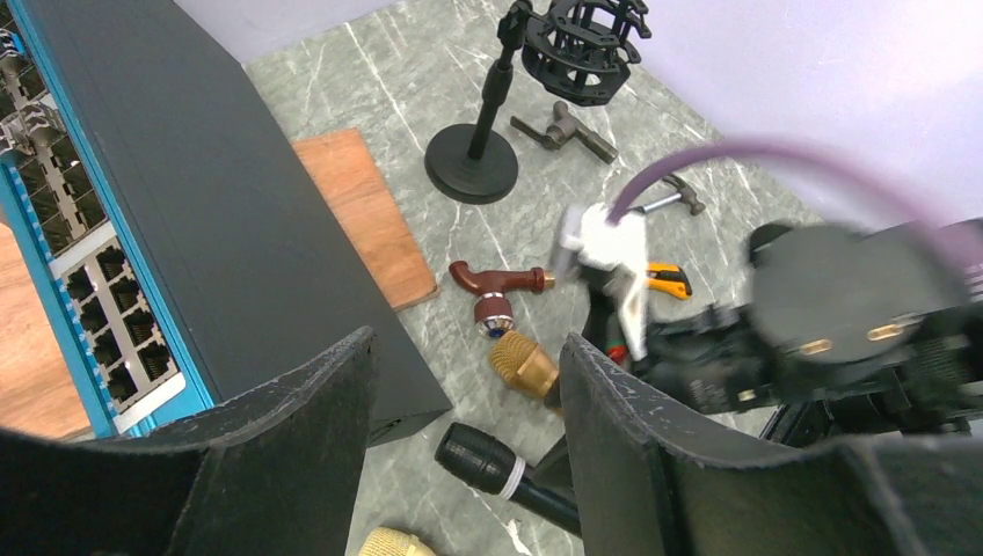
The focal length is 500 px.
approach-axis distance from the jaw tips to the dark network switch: 3.5 inches
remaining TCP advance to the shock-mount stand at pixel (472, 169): 14.9 inches
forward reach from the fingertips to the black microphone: 2.6 inches
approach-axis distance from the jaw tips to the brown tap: 9.4 inches
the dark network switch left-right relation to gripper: Left
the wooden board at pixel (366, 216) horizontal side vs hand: Left
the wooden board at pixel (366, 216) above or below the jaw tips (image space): Above
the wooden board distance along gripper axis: 11.7 inches
